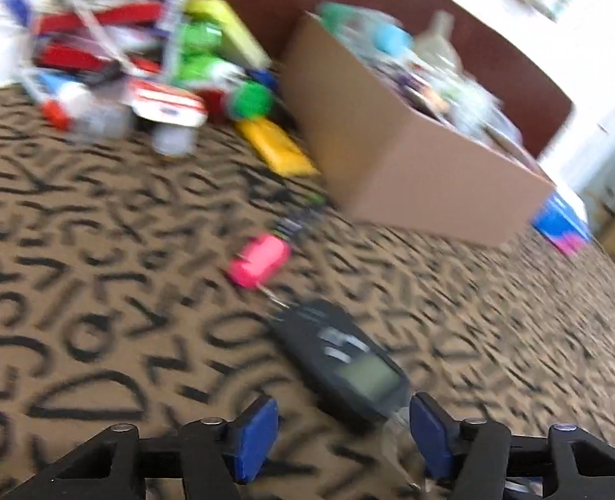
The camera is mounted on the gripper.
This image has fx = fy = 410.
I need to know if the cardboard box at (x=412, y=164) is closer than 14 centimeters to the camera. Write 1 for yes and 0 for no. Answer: 0
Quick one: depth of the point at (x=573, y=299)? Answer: ~50.9 centimeters.
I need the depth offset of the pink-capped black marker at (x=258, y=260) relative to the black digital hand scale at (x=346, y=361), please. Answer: ~4.9 centimeters.
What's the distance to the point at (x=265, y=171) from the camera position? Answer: ~37.9 centimeters.
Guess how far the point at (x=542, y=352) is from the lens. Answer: ~36.0 centimeters.
